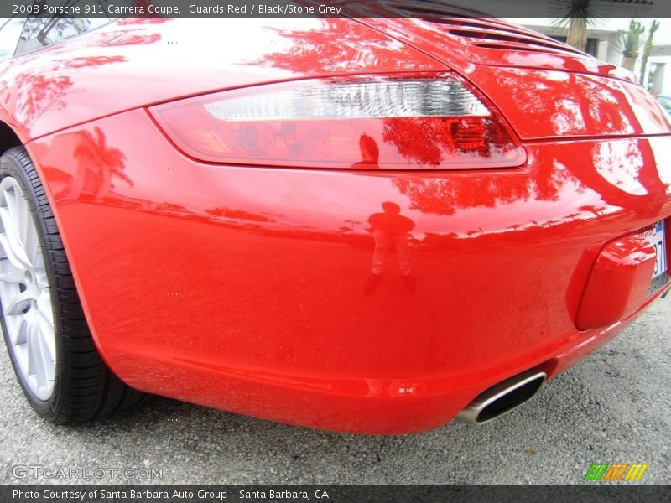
Range to the white license plate seen at (659, 247)? In m, please. Just the number.

1.49

